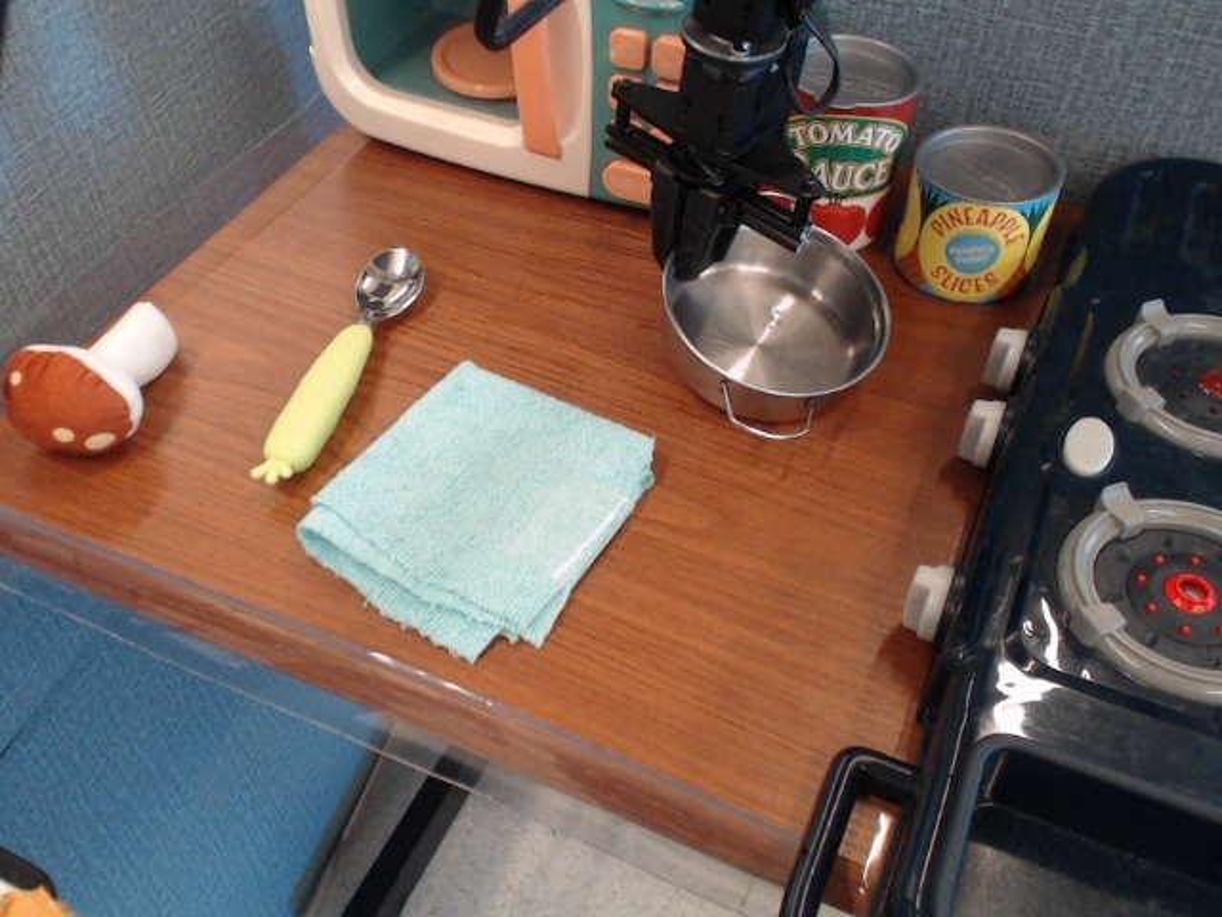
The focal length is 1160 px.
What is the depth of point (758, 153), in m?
0.459
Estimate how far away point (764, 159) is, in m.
0.457
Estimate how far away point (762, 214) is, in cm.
46.6
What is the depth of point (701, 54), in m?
0.422
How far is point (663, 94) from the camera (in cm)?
48.1
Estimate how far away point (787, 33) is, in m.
0.437
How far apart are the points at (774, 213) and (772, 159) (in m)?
0.021
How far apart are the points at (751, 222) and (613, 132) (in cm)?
7.4
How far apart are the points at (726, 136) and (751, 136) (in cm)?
1.6
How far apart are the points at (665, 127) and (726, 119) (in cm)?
3.3
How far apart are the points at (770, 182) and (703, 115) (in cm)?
3.6
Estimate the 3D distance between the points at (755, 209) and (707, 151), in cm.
3.0
